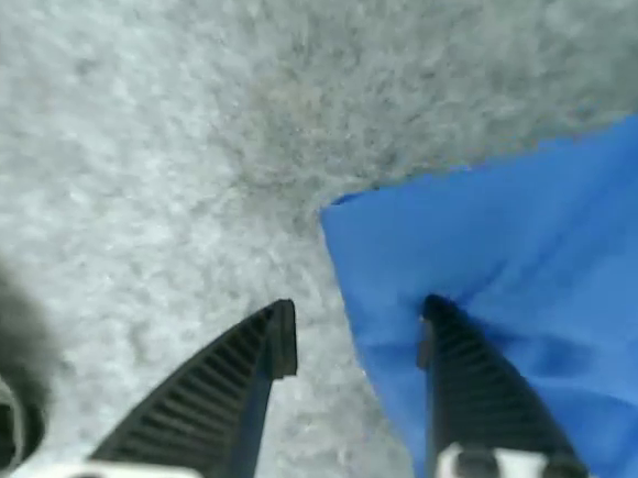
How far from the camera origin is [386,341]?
0.138 metres

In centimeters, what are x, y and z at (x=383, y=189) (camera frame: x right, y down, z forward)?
(1.7, -1.3, 13.0)

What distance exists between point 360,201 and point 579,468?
7.6 centimetres

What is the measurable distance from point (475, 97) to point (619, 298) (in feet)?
0.221

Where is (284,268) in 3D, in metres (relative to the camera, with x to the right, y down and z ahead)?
(-0.010, 0.008, 0.140)

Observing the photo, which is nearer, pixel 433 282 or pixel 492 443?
pixel 492 443

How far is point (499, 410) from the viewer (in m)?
0.090

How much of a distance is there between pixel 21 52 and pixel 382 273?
104 mm

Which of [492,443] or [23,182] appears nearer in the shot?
[492,443]

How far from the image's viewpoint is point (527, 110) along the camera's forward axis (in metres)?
0.122

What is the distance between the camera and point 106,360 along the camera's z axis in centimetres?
15.4

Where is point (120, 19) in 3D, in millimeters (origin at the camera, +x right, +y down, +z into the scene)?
(-47, -52, 117)

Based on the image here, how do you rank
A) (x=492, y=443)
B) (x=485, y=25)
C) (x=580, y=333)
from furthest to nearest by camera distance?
(x=580, y=333), (x=485, y=25), (x=492, y=443)

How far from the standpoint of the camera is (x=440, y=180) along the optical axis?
0.128 m

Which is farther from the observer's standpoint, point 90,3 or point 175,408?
point 90,3

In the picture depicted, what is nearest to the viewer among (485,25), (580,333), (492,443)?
(492,443)

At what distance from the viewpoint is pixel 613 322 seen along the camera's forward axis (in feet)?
0.442

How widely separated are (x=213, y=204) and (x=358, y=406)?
0.079m

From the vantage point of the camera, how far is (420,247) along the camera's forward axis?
0.130 meters

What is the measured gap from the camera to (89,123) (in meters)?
0.127

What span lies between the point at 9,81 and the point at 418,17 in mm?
101

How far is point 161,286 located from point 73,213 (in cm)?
3.0

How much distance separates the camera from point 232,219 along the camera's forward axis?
0.443 ft
